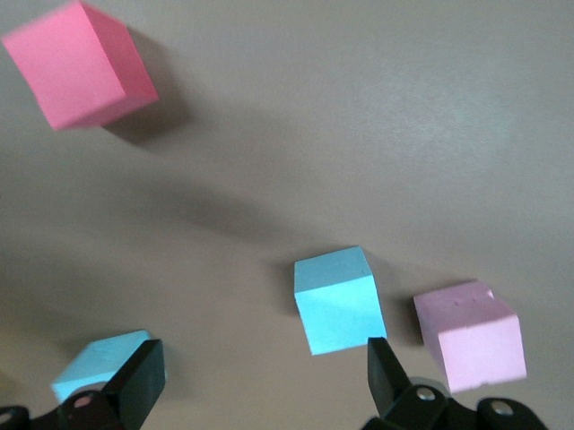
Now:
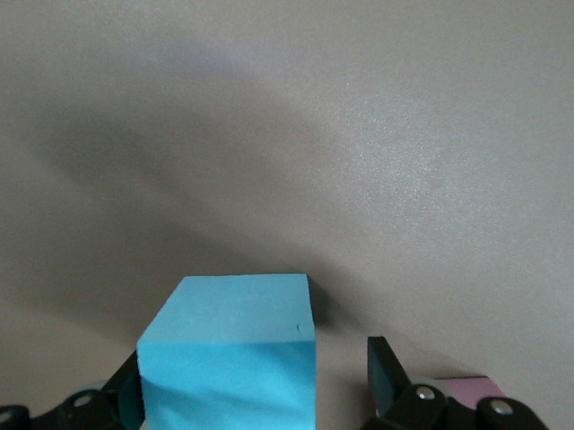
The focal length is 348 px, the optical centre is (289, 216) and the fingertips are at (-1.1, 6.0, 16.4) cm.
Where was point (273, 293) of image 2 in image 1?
[345, 259]
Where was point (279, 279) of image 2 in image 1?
[346, 252]
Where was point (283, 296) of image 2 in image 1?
[351, 259]
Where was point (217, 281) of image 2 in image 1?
[314, 260]
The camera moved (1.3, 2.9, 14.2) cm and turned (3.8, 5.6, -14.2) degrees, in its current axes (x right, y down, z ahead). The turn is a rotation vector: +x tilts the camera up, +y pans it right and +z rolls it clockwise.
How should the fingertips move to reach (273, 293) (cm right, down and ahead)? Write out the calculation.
In image 1: (345, 259)
Lens distortion: small
Corrected for the turn = (345, 259) rotated by (-3.8, -5.6, 14.2) degrees = (296, 290)
Parallax in x = 296 - 273 = 23 px
Pixels from centre = 296 - 289 = 7 px
Depth = (focal length * move right - pixels from centre * move ahead) / parallax = (348 * 1.3 - 7 * 14.2) / 23 = (452.4 - 99.4) / 23 = 353 / 23 = 15.3 cm
Right of the camera = (x - centre x) * depth / focal length = (273 - 289) * 15.3 / 348 = -0.7 cm
Down from the camera = (y - centre y) * depth / focal length = (293 - 216) * 15.3 / 348 = 3.4 cm
From the fingertips = (right, down, depth) - fingertips = (-0.7, 3.4, 15.3) - (-1.1, 6.0, 16.4) = (0.4, -2.6, -1.1) cm
Would closing now pinch that exact spot? no
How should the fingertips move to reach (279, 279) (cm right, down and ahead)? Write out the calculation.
In image 1: (346, 252)
Lens distortion: small
Corrected for the turn = (346, 252) rotated by (-3.8, -5.6, 14.2) degrees = (299, 284)
Parallax in x = 299 - 279 = 20 px
Pixels from centre = 299 - 289 = 10 px
Depth = (focal length * move right - pixels from centre * move ahead) / parallax = (348 * 1.3 - 10 * 14.2) / 20 = (452.4 - 142) / 20 = 310.4 / 20 = 15.5 cm
Right of the camera = (x - centre x) * depth / focal length = (279 - 289) * 15.5 / 348 = -0.4 cm
Down from the camera = (y - centre y) * depth / focal length = (279 - 216) * 15.5 / 348 = 2.8 cm
From the fingertips = (right, down, depth) - fingertips = (-0.4, 2.8, 15.5) - (-1.1, 6.0, 16.4) = (0.7, -3.2, -0.9) cm
Would closing now pinch that exact spot? no
